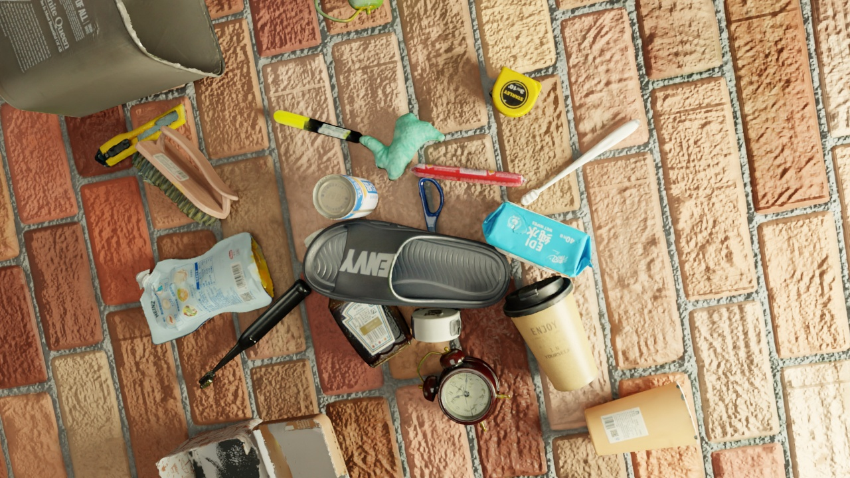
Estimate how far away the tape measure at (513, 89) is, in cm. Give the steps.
Edges: (493, 85), (534, 104)
Physical size parallel to the image plane ≈ 5.8 cm
Size in the image = √((534 − 493)² + (104 − 85)²) = 45 px
Focal length ≈ 610 px
Depth = focal length × physical size / size in the image = 610 × 5.8 / 45 = 78.6 cm
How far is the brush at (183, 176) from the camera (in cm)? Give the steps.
Edges: (147, 140), (226, 218)
Physical size parallel to the image plane ≈ 15.0 cm
Size in the image = √((226 − 147)² + (218 − 140)²) = 111 px
Depth = focal length × physical size / size in the image = 610 × 15.0 / 111 = 82.4 cm
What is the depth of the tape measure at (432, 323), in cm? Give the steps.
Edges: (410, 325), (461, 325)
Physical size parallel to the image plane ≈ 6.7 cm
Size in the image = 461 − 410 = 51 px
Depth = focal length × physical size / size in the image = 610 × 6.7 / 51 = 80.1 cm
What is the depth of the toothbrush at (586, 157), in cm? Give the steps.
Edges: (520, 203), (639, 121)
Physical size parallel to the image plane ≈ 18.6 cm
Size in the image = √((639 − 520)² + (203 − 121)²) = 145 px
Depth = focal length × physical size / size in the image = 610 × 18.6 / 145 = 78.2 cm
